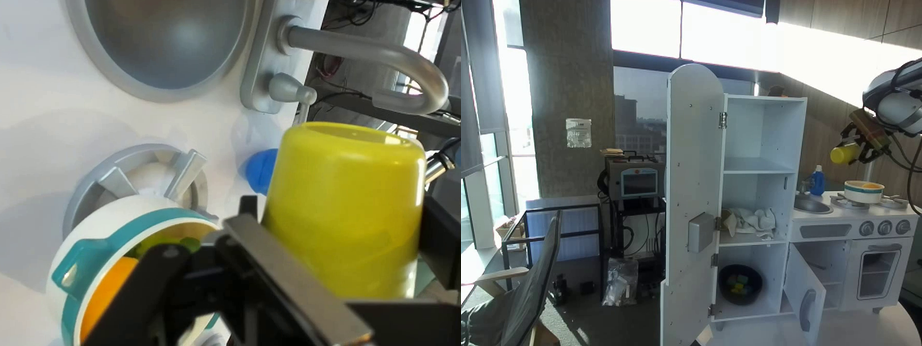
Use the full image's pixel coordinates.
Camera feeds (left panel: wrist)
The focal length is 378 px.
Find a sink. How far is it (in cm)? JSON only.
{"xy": [167, 31], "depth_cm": 30.2}
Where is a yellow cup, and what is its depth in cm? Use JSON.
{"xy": [345, 195], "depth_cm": 11.9}
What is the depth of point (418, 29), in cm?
283.0
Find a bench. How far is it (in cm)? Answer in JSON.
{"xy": [23, 73], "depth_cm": 22.9}
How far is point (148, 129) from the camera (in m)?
0.306
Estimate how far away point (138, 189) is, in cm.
30.6
